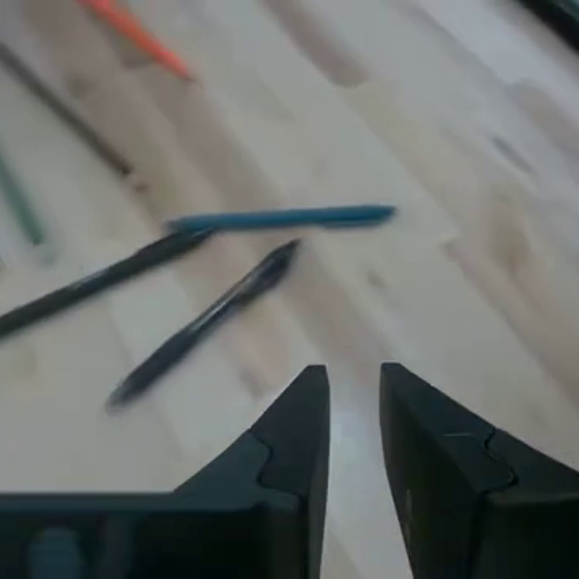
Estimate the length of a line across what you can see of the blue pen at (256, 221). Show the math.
Real span ≈ 14.1 cm
Edge pixels: (169, 227), (391, 214)
Apparent span = √((391 - 169)² + (227 - 214)²) = 222 px
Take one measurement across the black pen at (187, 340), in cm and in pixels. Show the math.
Real span ≈ 13.8 cm
Edge pixels: (108, 408), (296, 249)
Apparent span = √((296 - 108)² + (408 - 249)²) = 246 px
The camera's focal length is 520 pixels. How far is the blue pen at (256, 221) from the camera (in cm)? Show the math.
Depth = focal length × real span / apparent span = 520 × 14.1 / 222 = 33.0 cm
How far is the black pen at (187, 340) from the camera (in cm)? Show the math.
Depth = focal length × real span / apparent span = 520 × 13.8 / 246 = 29.2 cm
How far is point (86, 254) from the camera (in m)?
0.31
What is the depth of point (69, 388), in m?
0.27
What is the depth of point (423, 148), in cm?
37.8
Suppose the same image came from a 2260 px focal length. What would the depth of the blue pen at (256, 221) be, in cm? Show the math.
Depth = focal length × real span / apparent span = 2260 × 14.1 / 222 = 143.5 cm
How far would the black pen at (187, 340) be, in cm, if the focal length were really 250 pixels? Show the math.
Depth = focal length × real span / apparent span = 250 × 13.8 / 246 = 14.0 cm
